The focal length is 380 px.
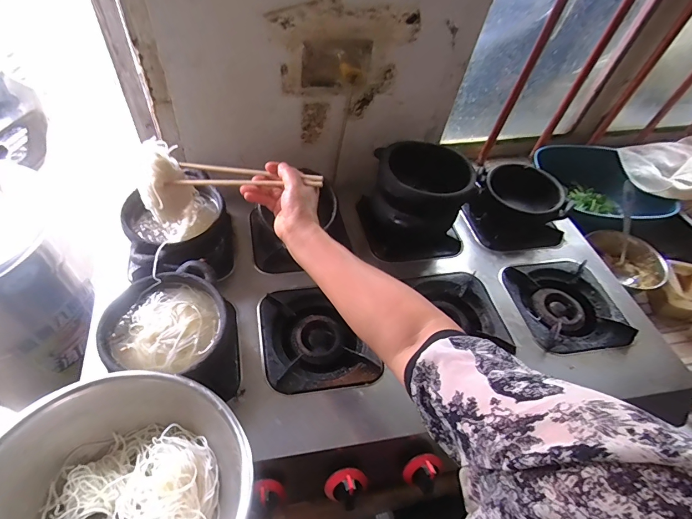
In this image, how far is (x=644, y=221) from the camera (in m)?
0.864

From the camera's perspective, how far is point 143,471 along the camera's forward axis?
1.297 ft

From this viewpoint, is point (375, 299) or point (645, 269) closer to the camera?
point (375, 299)

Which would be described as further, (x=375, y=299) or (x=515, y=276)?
(x=515, y=276)

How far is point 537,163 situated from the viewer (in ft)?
3.233

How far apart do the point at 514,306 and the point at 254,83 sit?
0.606 m

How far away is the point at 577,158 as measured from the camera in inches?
39.71

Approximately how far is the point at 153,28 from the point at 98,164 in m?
0.518

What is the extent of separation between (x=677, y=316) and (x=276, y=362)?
0.810 metres

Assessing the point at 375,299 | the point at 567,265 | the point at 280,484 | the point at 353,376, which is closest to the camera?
the point at 375,299

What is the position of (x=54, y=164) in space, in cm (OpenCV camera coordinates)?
(-177.3, -57.2, 219.1)

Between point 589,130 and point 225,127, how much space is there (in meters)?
0.927

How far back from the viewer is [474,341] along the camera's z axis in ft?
1.163

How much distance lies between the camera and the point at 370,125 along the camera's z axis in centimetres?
80.6

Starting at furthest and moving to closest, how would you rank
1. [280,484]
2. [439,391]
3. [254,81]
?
[254,81] → [280,484] → [439,391]

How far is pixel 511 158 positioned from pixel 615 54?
0.304 meters

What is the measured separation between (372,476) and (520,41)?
88.4 centimetres

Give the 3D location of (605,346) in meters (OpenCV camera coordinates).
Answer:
(0.422, 0.146, 0.658)

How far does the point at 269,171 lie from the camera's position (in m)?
0.551

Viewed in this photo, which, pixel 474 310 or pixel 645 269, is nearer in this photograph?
pixel 474 310

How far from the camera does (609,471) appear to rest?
202 mm

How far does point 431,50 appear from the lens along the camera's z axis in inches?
28.65

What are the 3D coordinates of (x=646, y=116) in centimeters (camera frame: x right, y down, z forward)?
(84.3, -39.9, 118.3)
